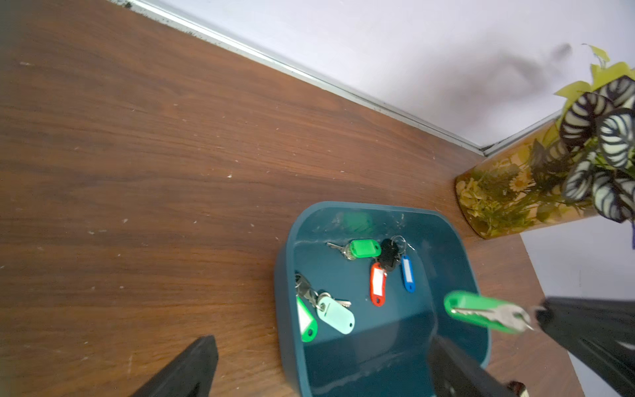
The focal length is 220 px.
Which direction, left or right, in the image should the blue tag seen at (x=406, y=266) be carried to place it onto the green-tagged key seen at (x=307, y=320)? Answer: left
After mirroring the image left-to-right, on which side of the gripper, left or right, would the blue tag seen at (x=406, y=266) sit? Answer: left
